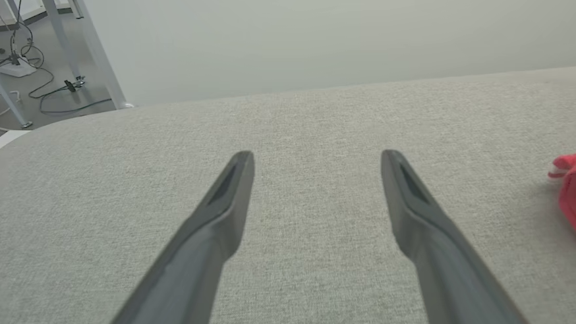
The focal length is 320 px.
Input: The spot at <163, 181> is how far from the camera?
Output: 28.4 centimeters.
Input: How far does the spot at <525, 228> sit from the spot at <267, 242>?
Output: 17.2 centimeters.
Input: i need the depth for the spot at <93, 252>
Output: 23.5 centimeters.
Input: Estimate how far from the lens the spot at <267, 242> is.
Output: 22.2 centimeters.
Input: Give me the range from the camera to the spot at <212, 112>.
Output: 38.5 centimeters.
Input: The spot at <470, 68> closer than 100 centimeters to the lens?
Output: Yep.
